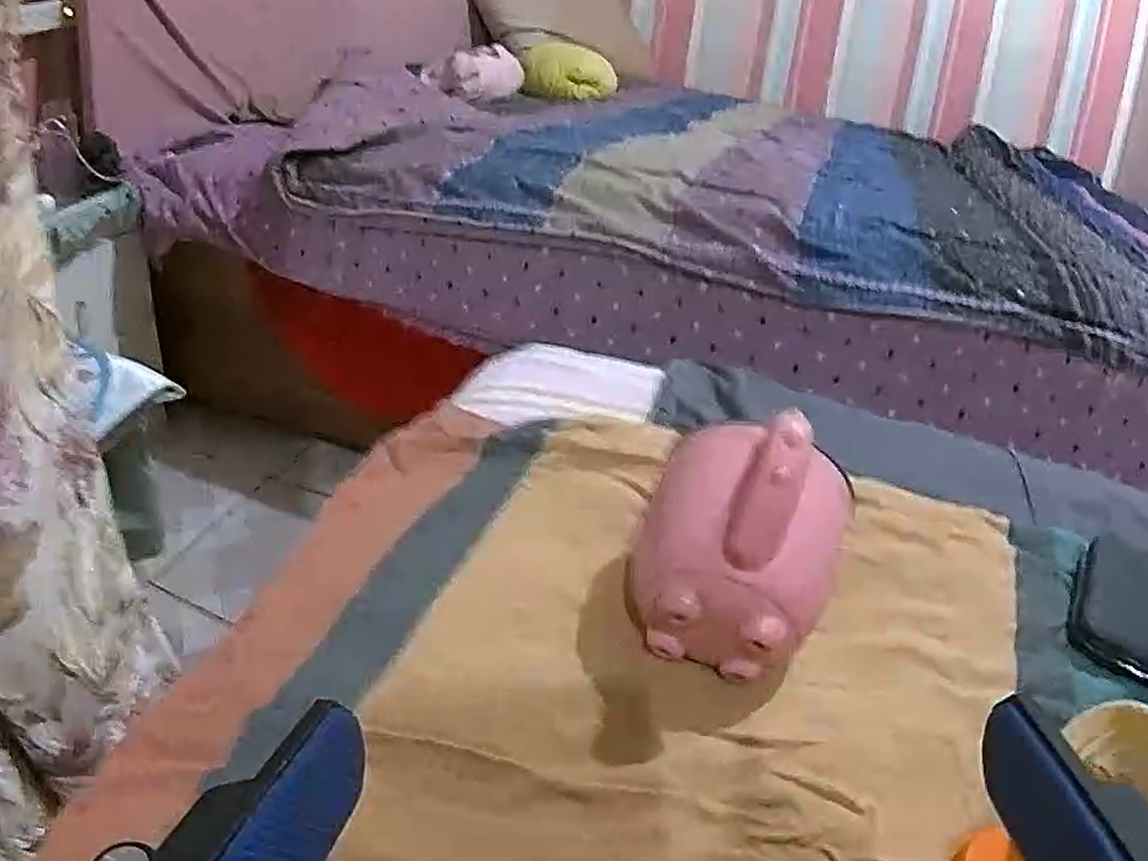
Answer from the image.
Checking: how far is the pink pig-shaped money box from my camera right now? Reply in plain English. -> That's 0.241 m.
Checking: how far is the black case from my camera right now? Reply in plain English. -> That's 0.297 m.
Give me the width of the pink pig-shaped money box, please. Reply in plain English. -> Looks like 0.068 m.
